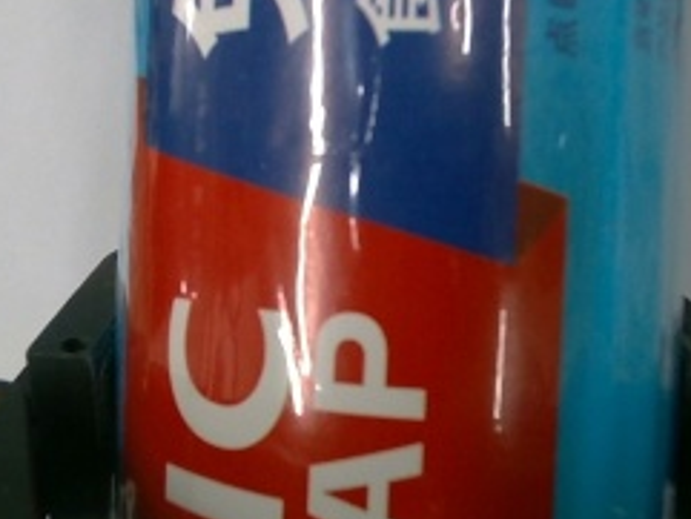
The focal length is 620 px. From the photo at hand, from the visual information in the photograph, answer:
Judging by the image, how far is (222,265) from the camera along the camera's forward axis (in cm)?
6.2

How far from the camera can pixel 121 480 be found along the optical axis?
72mm

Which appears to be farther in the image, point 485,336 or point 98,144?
point 98,144

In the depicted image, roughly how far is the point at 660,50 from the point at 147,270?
0.188 feet

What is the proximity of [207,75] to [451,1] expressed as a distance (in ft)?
0.081

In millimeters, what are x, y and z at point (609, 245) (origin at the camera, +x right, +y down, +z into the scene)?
(25, -1, 62)

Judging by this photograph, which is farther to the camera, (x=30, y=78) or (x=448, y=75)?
(x=30, y=78)

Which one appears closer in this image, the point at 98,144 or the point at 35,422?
the point at 35,422

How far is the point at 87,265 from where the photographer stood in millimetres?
252

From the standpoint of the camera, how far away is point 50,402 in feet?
0.236

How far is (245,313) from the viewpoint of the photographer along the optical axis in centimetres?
6.1

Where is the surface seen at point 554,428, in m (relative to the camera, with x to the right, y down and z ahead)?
(0.020, 0.016, 0.062)

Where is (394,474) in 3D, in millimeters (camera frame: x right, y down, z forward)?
(4, 20, 59)

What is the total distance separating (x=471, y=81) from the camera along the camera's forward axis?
0.189 feet

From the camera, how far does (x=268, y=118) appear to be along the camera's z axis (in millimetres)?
60

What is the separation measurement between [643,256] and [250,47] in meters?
0.044

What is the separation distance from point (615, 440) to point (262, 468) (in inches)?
1.37

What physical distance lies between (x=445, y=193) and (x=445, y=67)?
12 millimetres

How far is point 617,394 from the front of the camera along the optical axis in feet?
0.209

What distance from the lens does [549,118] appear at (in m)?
0.059
